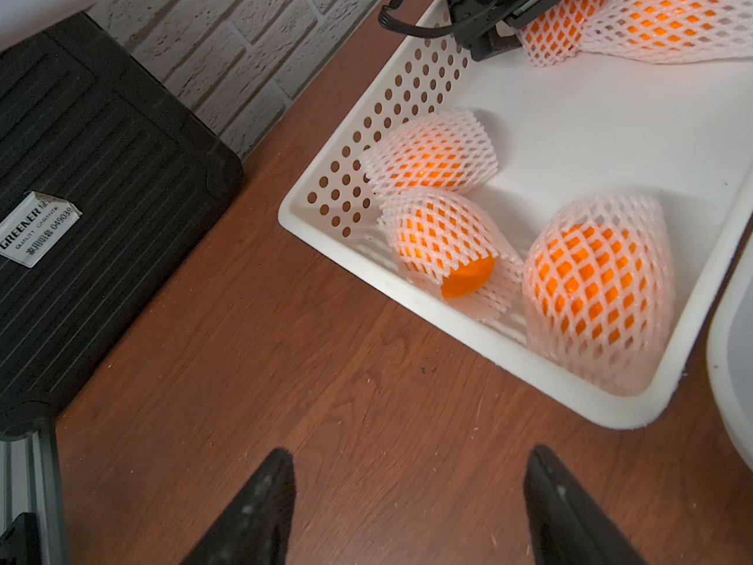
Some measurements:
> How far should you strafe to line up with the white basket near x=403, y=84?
10 mm to the left.
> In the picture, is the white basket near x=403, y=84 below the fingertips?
No.
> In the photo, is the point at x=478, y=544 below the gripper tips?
Yes.
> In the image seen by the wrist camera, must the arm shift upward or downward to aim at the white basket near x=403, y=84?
Up.
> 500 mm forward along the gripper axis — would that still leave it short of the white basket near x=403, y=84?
No.
